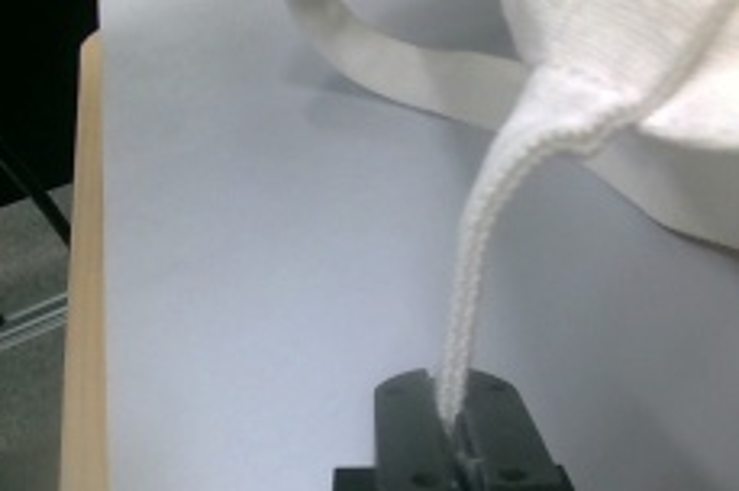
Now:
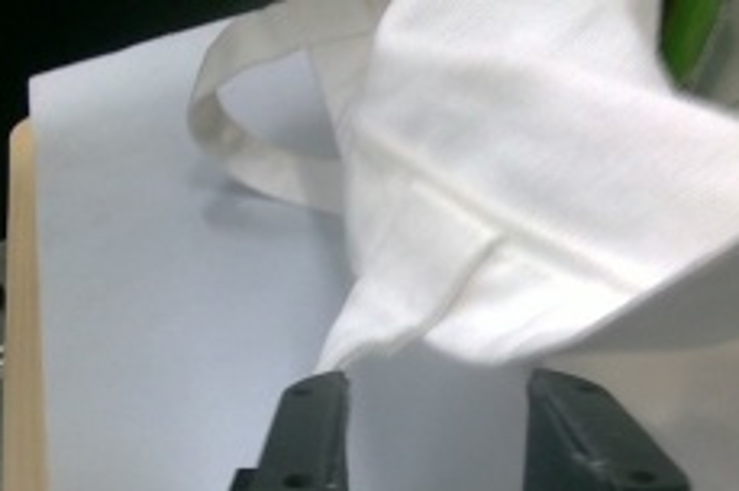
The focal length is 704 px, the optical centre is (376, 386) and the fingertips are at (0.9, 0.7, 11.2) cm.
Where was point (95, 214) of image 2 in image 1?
[166, 126]
